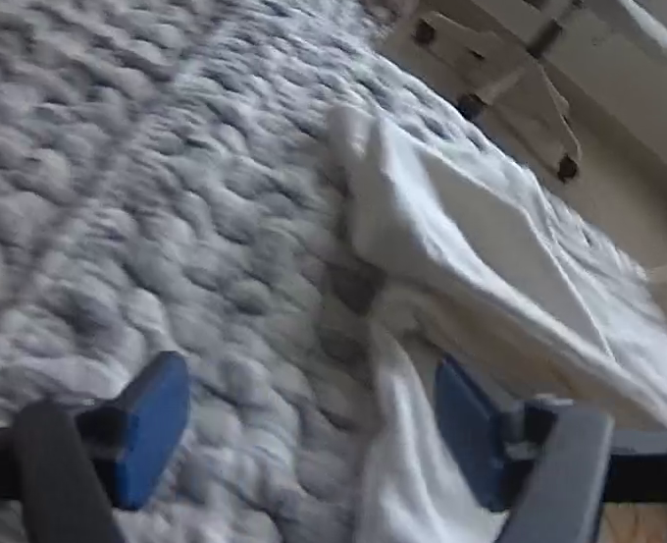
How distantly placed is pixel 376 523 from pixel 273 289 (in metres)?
0.082

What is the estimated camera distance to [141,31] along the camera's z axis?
0.308 meters

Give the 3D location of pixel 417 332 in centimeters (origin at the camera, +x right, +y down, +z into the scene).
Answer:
(2.7, 2.0, 23.4)

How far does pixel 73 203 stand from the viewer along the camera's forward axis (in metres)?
0.217

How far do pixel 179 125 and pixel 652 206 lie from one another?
2294 millimetres

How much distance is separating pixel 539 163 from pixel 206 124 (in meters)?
1.670

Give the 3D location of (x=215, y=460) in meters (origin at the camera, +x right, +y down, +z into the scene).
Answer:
(-0.028, 0.045, 0.170)

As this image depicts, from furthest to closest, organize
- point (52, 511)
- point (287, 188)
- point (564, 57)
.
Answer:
point (564, 57)
point (287, 188)
point (52, 511)

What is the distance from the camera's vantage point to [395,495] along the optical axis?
181mm

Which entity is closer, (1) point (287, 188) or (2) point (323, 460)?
(2) point (323, 460)

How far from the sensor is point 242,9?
35.4 cm

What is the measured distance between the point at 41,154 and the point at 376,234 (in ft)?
0.380

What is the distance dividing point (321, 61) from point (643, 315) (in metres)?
0.230

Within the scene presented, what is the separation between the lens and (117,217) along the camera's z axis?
0.696 ft

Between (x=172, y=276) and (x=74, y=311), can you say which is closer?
(x=74, y=311)

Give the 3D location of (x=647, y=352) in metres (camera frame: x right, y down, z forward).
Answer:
(0.162, 0.045, 0.355)

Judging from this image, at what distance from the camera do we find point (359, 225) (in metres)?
0.260

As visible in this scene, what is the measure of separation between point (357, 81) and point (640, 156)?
7.627ft

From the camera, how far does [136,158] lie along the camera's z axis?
234 millimetres

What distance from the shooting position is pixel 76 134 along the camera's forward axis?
0.791 ft

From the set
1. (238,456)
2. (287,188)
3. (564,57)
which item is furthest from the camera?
(564,57)

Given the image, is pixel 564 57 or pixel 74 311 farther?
pixel 564 57

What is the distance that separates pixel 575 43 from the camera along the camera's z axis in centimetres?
224.8
